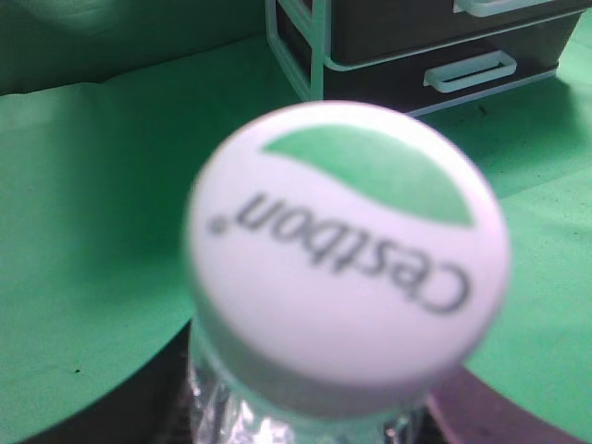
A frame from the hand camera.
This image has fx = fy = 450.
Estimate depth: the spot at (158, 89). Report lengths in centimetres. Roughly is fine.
Its depth is about 60 cm.
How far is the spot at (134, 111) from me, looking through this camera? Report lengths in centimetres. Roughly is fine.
Maybe 57 cm.
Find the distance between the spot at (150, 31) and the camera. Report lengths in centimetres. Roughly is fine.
60 cm.
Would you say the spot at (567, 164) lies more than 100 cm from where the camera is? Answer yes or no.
no
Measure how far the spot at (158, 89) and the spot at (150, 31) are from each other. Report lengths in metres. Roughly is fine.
My estimate is 0.08 m.
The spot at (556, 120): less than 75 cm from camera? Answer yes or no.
yes
